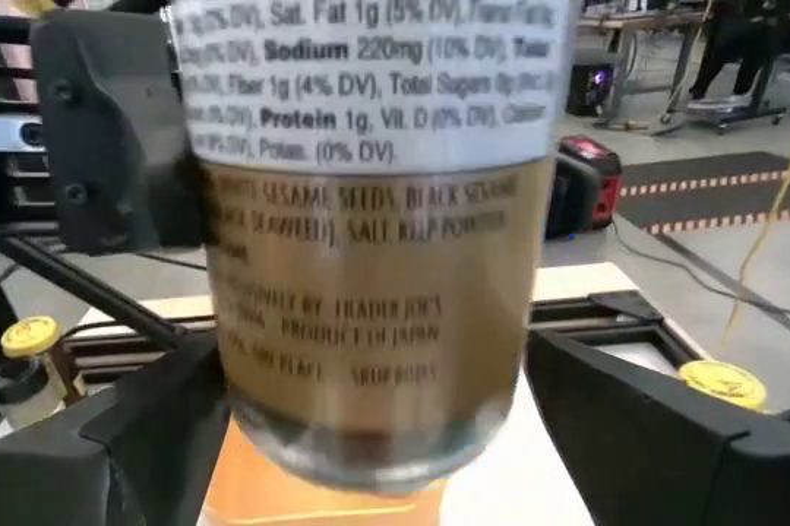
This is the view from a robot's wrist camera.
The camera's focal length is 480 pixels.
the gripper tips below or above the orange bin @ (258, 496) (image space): above
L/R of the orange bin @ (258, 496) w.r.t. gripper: left
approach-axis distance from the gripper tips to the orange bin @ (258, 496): 0.213 meters
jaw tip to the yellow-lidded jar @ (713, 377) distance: 0.340 meters
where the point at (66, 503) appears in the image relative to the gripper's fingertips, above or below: below
